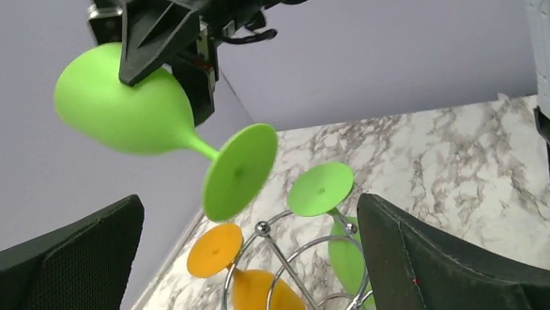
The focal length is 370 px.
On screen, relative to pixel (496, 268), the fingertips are higher.
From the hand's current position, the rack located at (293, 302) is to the right.
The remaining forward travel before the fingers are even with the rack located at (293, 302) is 79 mm.
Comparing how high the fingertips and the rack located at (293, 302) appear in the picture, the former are higher.
